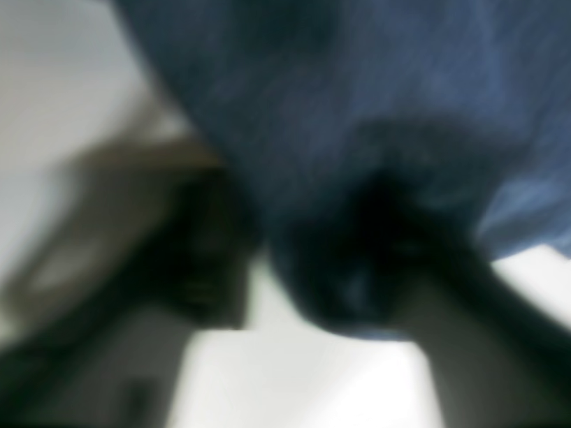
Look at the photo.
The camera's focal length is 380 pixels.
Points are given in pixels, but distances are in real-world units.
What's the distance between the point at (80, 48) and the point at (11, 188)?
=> About 3.9 cm.
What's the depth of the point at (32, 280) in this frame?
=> About 10.3 cm.
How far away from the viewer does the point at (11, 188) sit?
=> About 9.8 cm.
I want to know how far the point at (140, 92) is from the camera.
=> About 10.3 cm.
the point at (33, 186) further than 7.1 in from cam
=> No.
